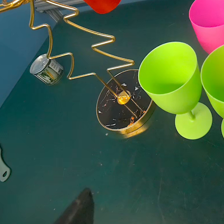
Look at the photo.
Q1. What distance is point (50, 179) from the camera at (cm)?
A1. 51.8 cm.

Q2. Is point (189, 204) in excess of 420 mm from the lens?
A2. No.

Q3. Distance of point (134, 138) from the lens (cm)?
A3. 42.9 cm.

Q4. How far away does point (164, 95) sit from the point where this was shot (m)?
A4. 0.236 m.

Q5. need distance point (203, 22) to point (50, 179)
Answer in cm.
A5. 46.0 cm.

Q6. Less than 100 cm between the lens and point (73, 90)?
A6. Yes.

